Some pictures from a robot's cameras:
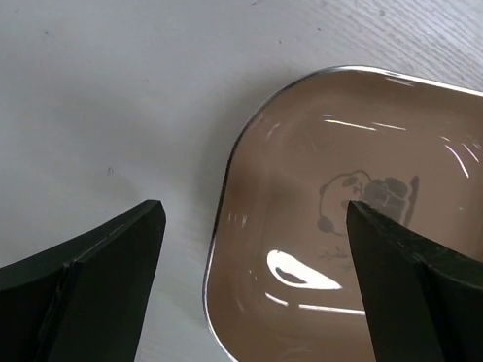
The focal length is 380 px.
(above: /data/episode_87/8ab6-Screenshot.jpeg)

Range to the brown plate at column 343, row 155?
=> 177 millimeters
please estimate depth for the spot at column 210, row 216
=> 186 millimeters
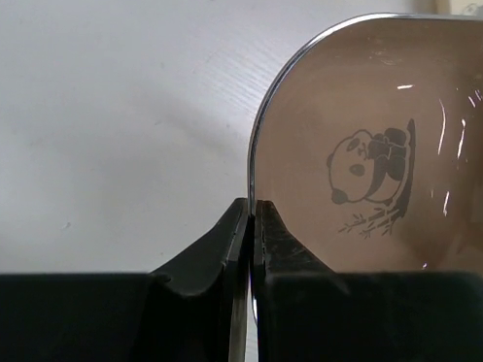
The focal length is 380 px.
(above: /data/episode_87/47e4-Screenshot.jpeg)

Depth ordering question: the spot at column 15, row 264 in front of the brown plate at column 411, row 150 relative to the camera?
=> no
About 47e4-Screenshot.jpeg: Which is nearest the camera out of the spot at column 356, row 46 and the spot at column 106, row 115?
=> the spot at column 356, row 46
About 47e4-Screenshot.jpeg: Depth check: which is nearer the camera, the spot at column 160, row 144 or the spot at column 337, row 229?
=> the spot at column 337, row 229
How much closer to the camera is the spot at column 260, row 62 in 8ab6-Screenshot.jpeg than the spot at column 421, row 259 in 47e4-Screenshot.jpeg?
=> 30 millimeters
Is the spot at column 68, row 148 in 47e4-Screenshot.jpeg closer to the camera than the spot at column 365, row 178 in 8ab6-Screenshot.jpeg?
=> no
